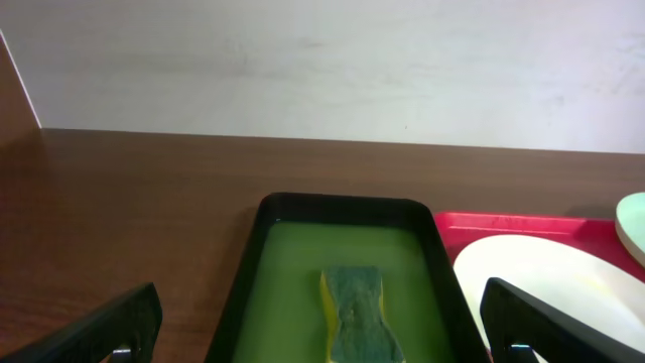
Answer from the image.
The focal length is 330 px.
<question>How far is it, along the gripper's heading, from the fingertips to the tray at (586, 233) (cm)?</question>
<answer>25.5 centimetres.</answer>
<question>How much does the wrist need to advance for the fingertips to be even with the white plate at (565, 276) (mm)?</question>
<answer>That'd be 185 millimetres.</answer>
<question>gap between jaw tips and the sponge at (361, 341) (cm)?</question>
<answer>Something like 16.4 centimetres.</answer>
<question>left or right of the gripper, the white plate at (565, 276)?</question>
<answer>Pretty sure it's right.</answer>
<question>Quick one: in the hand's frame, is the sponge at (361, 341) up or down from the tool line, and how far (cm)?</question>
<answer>For the arm to point straight at the sponge at (361, 341), its up/down shift in gripper coordinates is 13.4 centimetres down.</answer>
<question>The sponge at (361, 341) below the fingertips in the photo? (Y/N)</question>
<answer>Y.</answer>
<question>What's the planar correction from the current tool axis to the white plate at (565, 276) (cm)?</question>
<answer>Go 24.8 centimetres to the right and 16.0 centimetres down.</answer>
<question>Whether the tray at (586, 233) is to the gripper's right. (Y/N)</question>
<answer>Y</answer>
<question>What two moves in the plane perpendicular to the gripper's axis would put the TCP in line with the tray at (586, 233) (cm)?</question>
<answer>To center the tray at (586, 233) on the tool axis, the gripper moves 31.9 centimetres to the right and 15.6 centimetres down.</answer>
